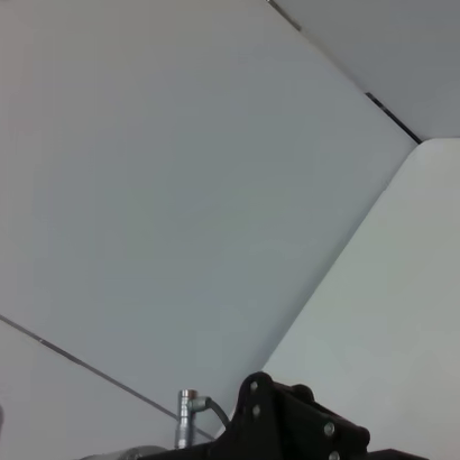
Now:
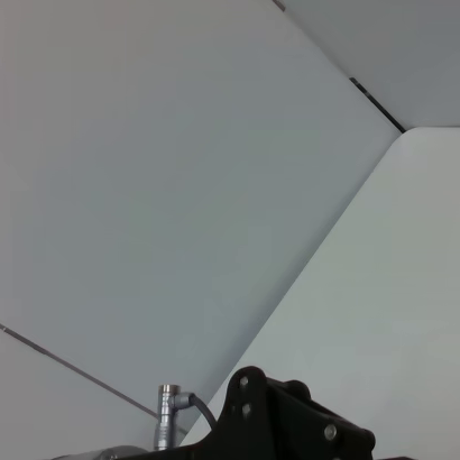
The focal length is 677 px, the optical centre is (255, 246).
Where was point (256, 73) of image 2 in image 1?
[273, 91]
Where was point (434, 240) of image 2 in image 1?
[446, 249]
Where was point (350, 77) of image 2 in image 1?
[366, 92]
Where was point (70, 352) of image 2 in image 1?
[99, 360]
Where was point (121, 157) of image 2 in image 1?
[145, 174]
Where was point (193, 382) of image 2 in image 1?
[216, 388]
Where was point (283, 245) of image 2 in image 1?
[302, 255]
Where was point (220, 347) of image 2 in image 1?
[243, 354]
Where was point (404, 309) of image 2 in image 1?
[416, 316]
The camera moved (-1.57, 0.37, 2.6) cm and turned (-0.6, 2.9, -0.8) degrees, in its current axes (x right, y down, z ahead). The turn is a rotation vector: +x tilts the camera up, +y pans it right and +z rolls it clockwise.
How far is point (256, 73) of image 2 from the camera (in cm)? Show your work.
Match in image 1: (273, 91)
Lens distortion: small
With the camera's turn undone = (273, 91) rotated by (0.6, -2.9, 0.8) degrees = (241, 84)
Shift in x = 241 - 256 = -15 px
Pixels from centre = 241 - 255 = -14 px
Depth = (focal length * move right - pixels from centre * move ahead) / shift = (677 * (-1.57) - (-14) * 2.6) / (-15) = (-1062.89 - (-36.4)) / (-15) = -1026.49 / (-15) = 68.4 cm
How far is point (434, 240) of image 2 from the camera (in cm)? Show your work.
Match in image 1: (446, 249)
Lens distortion: small
With the camera's turn undone = (446, 249) rotated by (0.6, -2.9, 0.8) degrees = (409, 244)
Shift in x = 409 - 434 = -25 px
Pixels from centre = 409 - 255 = 154 px
Depth = (focal length * move right - pixels from centre * move ahead) / shift = (677 * (-1.57) - 154 * 2.6) / (-25) = (-1062.89 - 400.4) / (-25) = -1463.29 / (-25) = 58.5 cm
